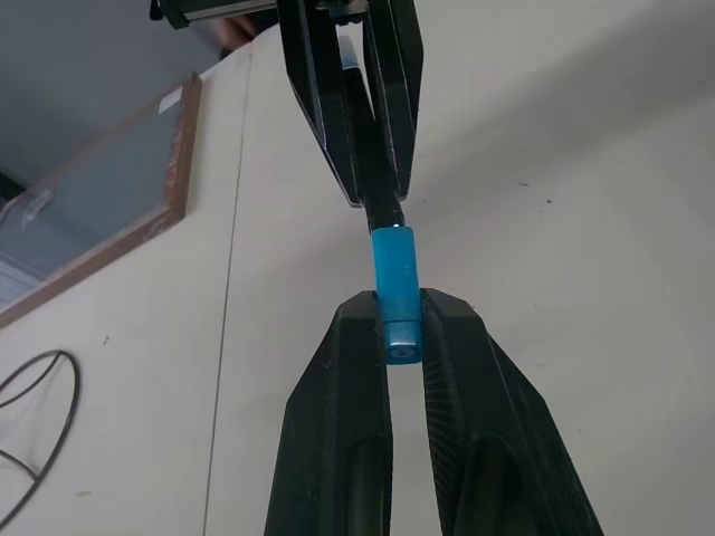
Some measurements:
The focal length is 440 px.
Q: How far off is the cap seen at column 393, row 275 from whoever took this picture (m)? Just the number.
A: 0.100
Q: How far off is the spot at column 504, row 363 from whoever took this picture (m)? Just the number.
A: 0.072
Q: How far off is the spot at column 384, row 123 from whoever took this picture (m)? Just the number.
A: 0.116
Q: How far off is the spot at column 11, row 388 from whoever took this picture (m)? Just the number.
A: 0.379
Q: How far off is the spot at column 627, row 142 from whoever took this picture (m)? Just the number.
A: 0.223
Q: How far off is the spot at column 404, row 316 from whoever took this picture (m)? Just the number.
A: 0.095
Q: Depth reading at the spot at column 554, row 143 (m)? Just the number.
A: 0.244
